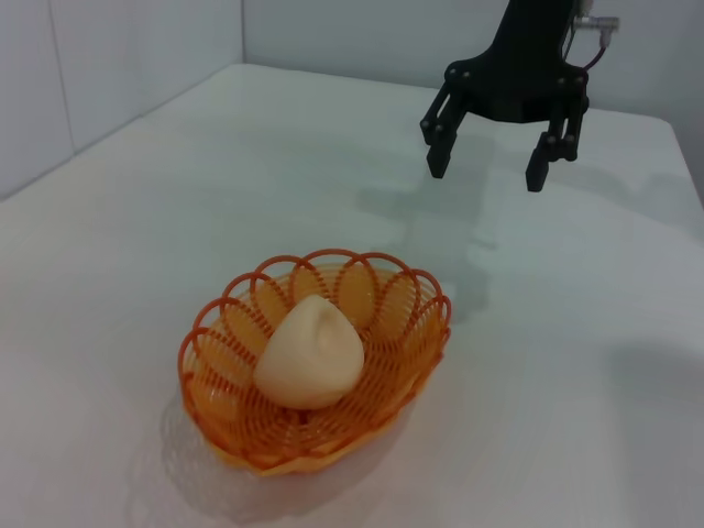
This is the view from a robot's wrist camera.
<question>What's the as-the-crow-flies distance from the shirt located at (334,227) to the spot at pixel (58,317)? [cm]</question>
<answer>Shirt not visible</answer>
